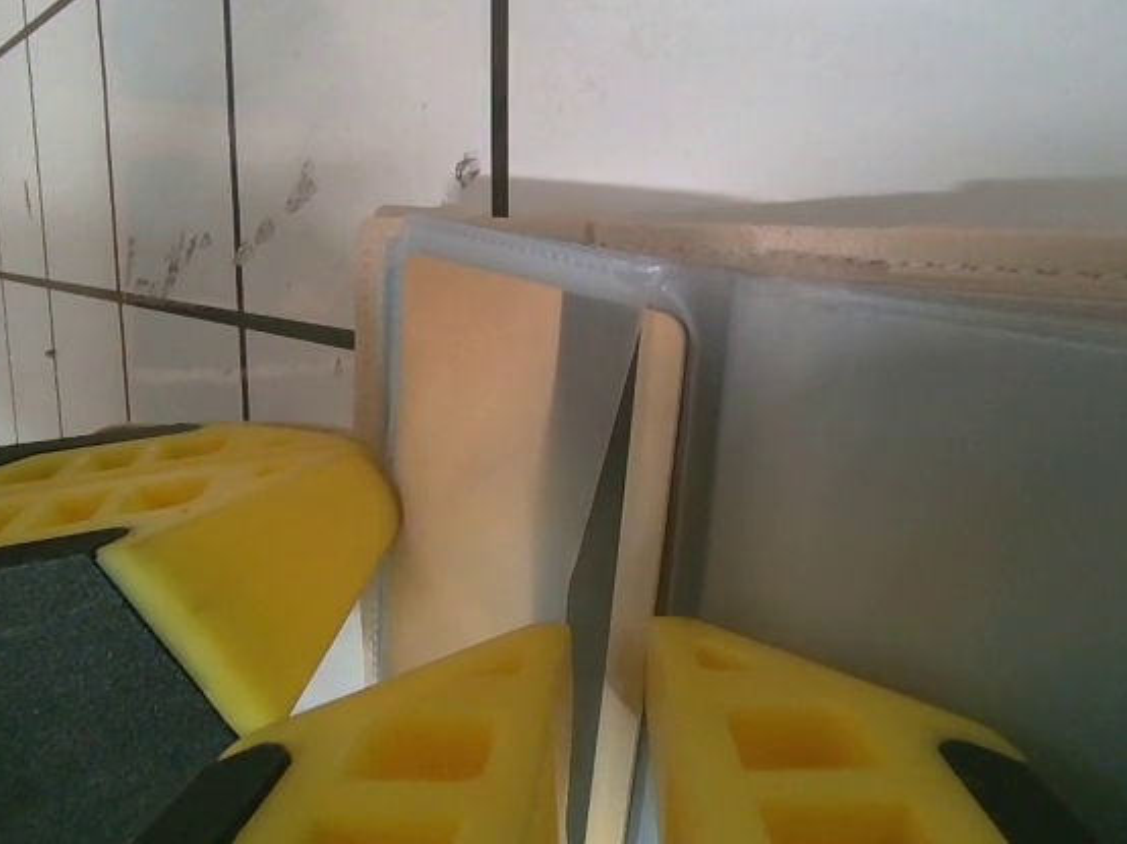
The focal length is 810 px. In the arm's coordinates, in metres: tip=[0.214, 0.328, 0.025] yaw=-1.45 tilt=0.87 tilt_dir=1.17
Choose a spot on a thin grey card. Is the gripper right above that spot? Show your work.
Thin grey card: pixel (611, 478)
Spot straight below the gripper: (629, 652)
Offset right in the image ≈ -0.003 m
Offset up in the image ≈ 0.020 m
Image right, in the arm's axes = (cos(yaw), sin(yaw)) = (cos(-1.45), sin(-1.45)) = (0.121, -0.993)
Image up, in the arm's axes = (-sin(yaw), cos(yaw)) = (0.993, 0.121)
Move = offset right · image right + offset up · image up = -0.003 · (0.121, -0.993) + 0.020 · (0.993, 0.121) = (0.019, 0.005) m
Target = tip + move = (0.214, 0.328) + (0.019, 0.005) = (0.233, 0.333) m
Distance to move = √(0.019² + 0.005²) = 0.01965 m
Lined up (within 0.02 m)? 0.01965 < 0.02, so yes
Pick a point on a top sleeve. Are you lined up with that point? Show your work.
Top sleeve: pixel (477, 458)
Spot straight below the gripper: (629, 652)
Offset right in the image ≈ -0.033 m
Offset up in the image ≈ 0.019 m
Image right, in the arm's axes = (cos(yaw), sin(yaw)) = (cos(-1.45), sin(-1.45)) = (0.121, -0.993)
Image up, in the arm's axes = (-sin(yaw), cos(yaw)) = (0.993, 0.121)
Move = offset right · image right + offset up · image up = -0.033 · (0.121, -0.993) + 0.019 · (0.993, 0.121) = (0.015, 0.035) m
Target = tip + move = (0.214, 0.328) + (0.015, 0.035) = (0.229, 0.363) m
Distance to move = √(0.015² + 0.035²) = 0.038 m
Lined up (within 0.02 m)? 0.038 ≥ 0.02, so no
